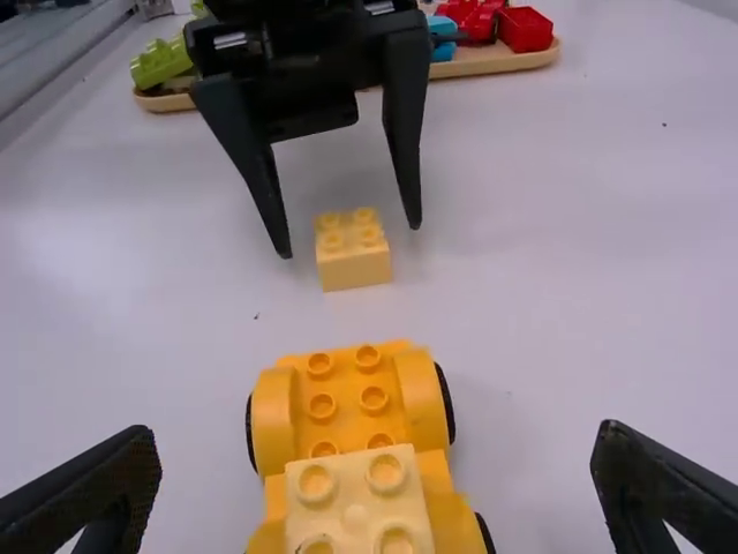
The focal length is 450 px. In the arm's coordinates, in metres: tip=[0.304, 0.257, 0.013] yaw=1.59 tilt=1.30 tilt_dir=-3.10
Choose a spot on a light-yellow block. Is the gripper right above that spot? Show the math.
Light-yellow block: pixel (359, 496)
Going straight down, the gripper lands at: (378, 479)
Gap right in the picture ~ -0.005 m
Gap up in the picture ~ -0.004 m
Picture right, in the arm's axes = (cos(yaw), sin(yaw)) = (cos(1.59), sin(1.59)) = (-0.019, 1.000)
Picture up, in the arm's axes = (-sin(yaw), cos(yaw)) = (-1.000, -0.019)
Move = gap right * picture right + gap up * picture up = -0.005 * (-0.019, 1.000) + (-0.004) * (-1.000, -0.019) = (0.004, -0.005) m
New position = tip + move = (0.304, 0.257) + (0.004, -0.005) = (0.308, 0.252) m
Length of the move = sqrt(0.004**2 + (-0.005)**2) = 0.006 m
Lined up (within 0.02 m)? 0.006 < 0.02, so yes
